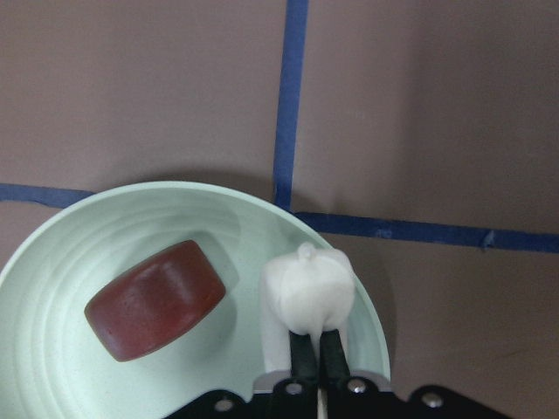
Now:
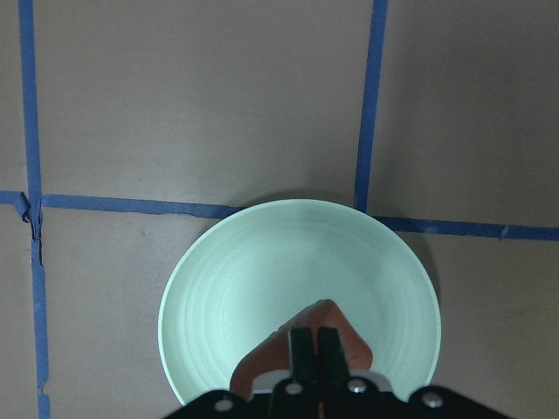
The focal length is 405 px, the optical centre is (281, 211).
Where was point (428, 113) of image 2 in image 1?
[379, 64]
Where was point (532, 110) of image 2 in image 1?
[531, 62]
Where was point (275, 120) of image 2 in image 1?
[159, 69]
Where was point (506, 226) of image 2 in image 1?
[491, 231]
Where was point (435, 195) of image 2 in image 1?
[389, 184]
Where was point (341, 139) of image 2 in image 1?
[253, 99]
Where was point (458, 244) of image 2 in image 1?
[422, 255]
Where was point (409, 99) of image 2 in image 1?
[351, 41]
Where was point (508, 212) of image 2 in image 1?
[495, 211]
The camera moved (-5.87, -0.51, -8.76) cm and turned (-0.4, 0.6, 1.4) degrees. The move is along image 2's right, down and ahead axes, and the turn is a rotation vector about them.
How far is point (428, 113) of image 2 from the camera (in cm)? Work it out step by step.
In image 1: (379, 64)
Lens distortion: small
Without the rotation = (379, 64) rotated by (0.4, -0.6, -1.4) degrees = (371, 59)
Disparity in x = 371 - 428 = -57 px
Pixels from centre = 371 - 281 = 90 px
Depth = (focal length * move right - pixels from centre * move ahead) / disparity = (405 * (-5.87) - 90 * (-8.76)) / (-57) = (-2377.35 - (-788.4)) / (-57) = -1588.95 / (-57) = 27.9 cm
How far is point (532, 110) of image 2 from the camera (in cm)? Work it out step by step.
In image 1: (531, 62)
Lens distortion: small
Without the rotation = (531, 62) rotated by (0.4, -0.6, -1.4) degrees = (522, 54)
Disparity in y = 54 - 110 = -56 px
Pixels from centre = 54 - 211 = -157 px
Depth = (focal length * move down - pixels from centre * move ahead) / disparity = (405 * (-0.51) - (-157) * (-8.76)) / (-56) = (-206.55 - 1375.32) / (-56) = -1581.87 / (-56) = 28.2 cm
